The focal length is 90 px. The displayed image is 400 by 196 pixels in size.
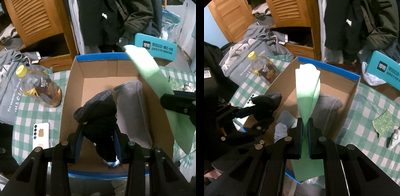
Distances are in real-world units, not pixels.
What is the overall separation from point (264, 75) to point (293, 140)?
298mm

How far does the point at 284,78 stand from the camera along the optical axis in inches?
12.24

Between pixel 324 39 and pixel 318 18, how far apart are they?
0.209 m

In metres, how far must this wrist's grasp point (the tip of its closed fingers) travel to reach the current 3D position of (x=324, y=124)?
0.137

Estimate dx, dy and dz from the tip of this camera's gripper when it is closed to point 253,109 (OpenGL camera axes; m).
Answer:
(-0.100, 0.013, -0.036)

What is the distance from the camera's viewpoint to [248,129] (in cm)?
23.7

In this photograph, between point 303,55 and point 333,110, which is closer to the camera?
point 333,110

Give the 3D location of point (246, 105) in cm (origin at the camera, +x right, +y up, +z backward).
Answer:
(-27.2, -3.9, -39.3)

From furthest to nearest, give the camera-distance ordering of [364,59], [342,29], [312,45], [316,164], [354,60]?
[312,45] > [354,60] > [364,59] > [342,29] > [316,164]

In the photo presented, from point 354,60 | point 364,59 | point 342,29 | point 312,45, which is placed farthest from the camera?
point 312,45

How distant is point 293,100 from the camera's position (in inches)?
14.15

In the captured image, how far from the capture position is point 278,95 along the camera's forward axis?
7.00 inches

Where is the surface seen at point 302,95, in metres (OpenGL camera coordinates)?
(0.000, 0.003, -0.126)

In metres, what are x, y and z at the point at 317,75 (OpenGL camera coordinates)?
(0.022, 0.033, -0.130)

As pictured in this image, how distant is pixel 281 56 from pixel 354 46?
1.550 feet

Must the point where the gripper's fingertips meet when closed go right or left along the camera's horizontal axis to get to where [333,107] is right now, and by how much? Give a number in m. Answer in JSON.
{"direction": "right", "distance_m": 0.085}

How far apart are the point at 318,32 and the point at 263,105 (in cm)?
71.5

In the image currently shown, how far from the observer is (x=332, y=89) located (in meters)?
0.341

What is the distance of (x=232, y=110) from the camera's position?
0.462 feet

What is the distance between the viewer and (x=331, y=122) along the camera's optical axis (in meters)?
0.250

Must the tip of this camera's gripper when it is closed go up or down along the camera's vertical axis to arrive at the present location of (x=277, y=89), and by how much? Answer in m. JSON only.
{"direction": "up", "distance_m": 0.066}

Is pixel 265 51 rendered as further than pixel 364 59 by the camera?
Yes

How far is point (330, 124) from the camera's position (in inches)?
9.80

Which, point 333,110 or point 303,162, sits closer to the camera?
point 303,162

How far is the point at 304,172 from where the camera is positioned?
0.316ft

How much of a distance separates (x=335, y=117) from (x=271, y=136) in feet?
0.778

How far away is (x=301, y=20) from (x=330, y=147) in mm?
750
